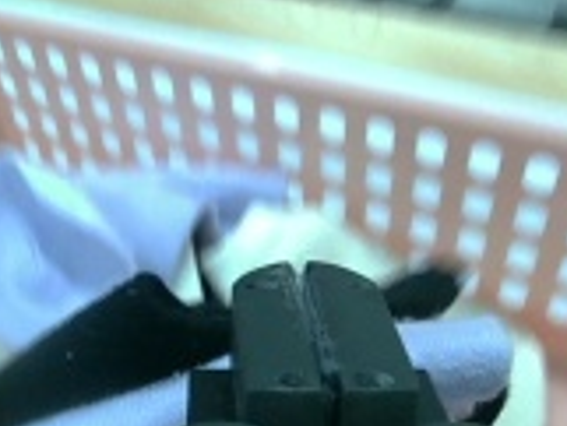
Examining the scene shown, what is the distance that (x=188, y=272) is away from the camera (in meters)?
0.23

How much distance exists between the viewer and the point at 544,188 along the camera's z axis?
0.684 ft

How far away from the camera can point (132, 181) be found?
24.5cm

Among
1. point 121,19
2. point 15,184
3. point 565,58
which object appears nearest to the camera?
point 15,184

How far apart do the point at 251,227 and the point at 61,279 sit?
2.39 inches

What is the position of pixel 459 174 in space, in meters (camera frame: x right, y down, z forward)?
(0.049, -0.010, 0.219)

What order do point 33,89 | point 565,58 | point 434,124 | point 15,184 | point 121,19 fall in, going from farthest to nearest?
1. point 121,19
2. point 565,58
3. point 33,89
4. point 15,184
5. point 434,124

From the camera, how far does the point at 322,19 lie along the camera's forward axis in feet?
1.44

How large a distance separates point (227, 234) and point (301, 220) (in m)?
0.02

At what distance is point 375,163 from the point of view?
23.0cm

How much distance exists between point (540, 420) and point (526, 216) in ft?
0.19

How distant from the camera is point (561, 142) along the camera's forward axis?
0.20 m

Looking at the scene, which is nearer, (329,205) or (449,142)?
(449,142)

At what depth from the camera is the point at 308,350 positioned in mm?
88

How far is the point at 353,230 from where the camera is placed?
250 millimetres

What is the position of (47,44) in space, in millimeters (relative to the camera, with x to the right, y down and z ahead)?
(-81, -58, 266)

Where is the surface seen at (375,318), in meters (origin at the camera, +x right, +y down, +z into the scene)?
(0.011, 0.013, 0.096)

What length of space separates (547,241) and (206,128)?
0.11 metres

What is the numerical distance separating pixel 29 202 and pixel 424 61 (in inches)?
9.25

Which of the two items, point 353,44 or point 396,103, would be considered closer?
point 396,103

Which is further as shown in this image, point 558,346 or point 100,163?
point 100,163

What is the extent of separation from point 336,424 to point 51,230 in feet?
0.56

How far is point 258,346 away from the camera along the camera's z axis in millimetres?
89
